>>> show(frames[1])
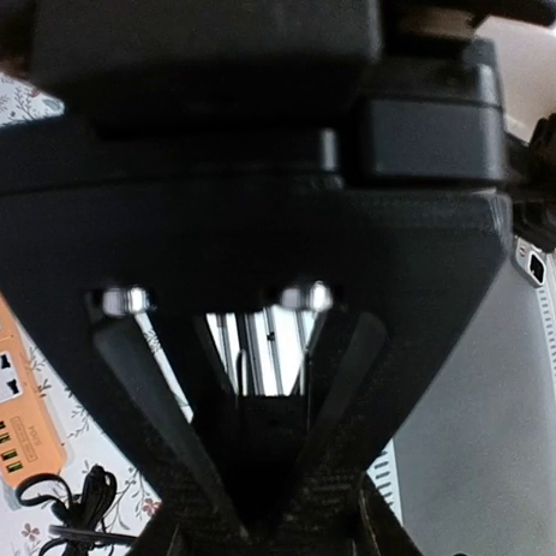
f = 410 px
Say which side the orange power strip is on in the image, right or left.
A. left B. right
A.
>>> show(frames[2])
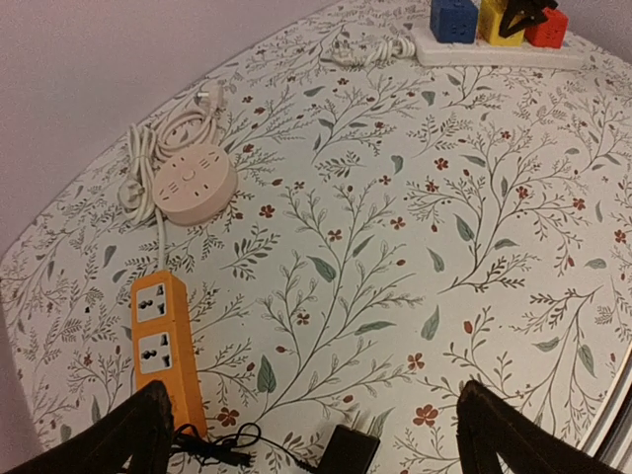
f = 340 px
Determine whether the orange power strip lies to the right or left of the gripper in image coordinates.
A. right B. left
B.
